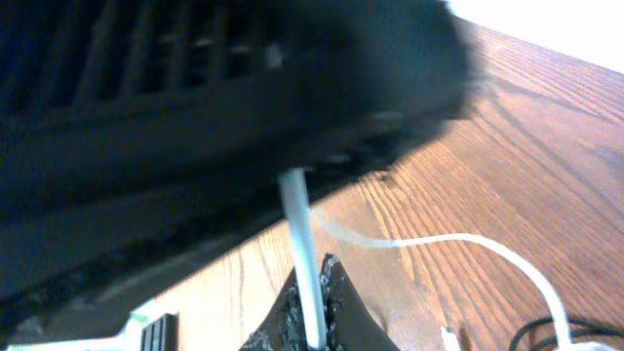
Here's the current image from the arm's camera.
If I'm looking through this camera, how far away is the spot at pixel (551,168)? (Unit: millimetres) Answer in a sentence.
The camera is separated from the spot at pixel (551,168) by 362 millimeters.
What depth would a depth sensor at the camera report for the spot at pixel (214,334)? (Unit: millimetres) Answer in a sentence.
The depth at the spot at pixel (214,334) is 485 millimeters.
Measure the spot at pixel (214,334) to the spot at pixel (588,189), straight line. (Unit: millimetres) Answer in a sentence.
Going straight from the spot at pixel (214,334) to the spot at pixel (588,189) covers 521 millimeters.
